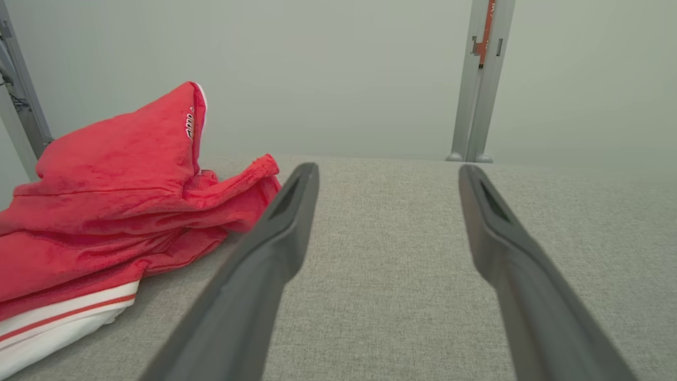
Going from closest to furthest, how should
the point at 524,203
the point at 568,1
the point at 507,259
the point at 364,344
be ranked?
1. the point at 507,259
2. the point at 364,344
3. the point at 524,203
4. the point at 568,1

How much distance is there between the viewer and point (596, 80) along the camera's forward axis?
64.8 cm

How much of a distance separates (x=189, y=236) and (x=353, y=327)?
159mm

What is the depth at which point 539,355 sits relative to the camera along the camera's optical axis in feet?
0.19

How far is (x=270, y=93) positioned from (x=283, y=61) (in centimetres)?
7.9

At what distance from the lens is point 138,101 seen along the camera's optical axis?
0.80m

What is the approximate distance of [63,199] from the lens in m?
0.27

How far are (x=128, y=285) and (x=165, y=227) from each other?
47 mm

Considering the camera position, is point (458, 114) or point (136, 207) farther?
point (458, 114)

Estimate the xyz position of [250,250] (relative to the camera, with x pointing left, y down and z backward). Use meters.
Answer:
(0.018, 0.013, -0.077)

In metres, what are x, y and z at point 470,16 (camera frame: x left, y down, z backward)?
(-0.254, -0.336, -0.620)

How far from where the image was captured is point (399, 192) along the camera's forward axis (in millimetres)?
407

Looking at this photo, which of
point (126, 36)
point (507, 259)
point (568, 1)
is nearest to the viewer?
point (507, 259)

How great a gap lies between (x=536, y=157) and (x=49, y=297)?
0.83 m

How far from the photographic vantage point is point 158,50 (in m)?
0.73

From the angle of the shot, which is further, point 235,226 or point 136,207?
point 235,226

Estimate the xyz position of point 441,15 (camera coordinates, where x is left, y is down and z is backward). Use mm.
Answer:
(-197, -339, -626)

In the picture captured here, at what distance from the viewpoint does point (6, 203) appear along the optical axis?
2.082 ft

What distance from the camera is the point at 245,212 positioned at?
1.047 feet

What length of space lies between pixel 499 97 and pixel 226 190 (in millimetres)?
620

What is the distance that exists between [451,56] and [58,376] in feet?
2.32

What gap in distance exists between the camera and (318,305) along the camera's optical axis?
0.28 metres

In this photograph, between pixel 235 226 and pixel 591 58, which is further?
pixel 591 58
